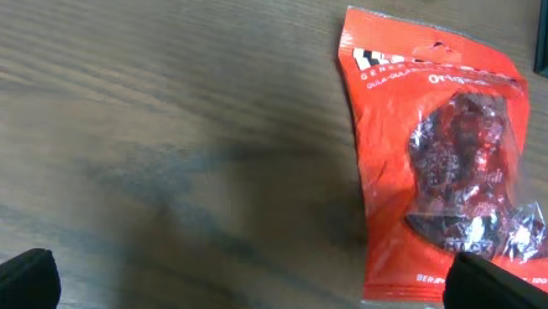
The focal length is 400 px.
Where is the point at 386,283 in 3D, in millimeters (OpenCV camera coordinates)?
(45, 52, 168)

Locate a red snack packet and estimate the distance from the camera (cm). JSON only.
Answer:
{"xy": [458, 159], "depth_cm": 18.7}

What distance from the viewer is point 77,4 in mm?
229

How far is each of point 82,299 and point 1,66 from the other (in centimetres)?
13.3

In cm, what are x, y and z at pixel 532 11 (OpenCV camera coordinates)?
(18.0, -10.0, 28.4)

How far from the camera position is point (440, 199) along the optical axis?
0.594 ft

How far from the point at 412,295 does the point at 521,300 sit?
0.10 m

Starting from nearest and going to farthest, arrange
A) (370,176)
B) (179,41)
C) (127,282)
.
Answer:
(127,282) → (370,176) → (179,41)

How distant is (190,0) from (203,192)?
12.2cm

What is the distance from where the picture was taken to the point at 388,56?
0.23 m

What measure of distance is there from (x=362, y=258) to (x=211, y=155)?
9.2cm

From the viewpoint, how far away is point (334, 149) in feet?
0.74

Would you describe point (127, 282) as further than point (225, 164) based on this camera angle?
No

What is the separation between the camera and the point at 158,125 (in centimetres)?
21.2

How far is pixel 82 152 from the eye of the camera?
0.20m

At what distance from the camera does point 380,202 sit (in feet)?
0.66

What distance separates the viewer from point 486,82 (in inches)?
7.94
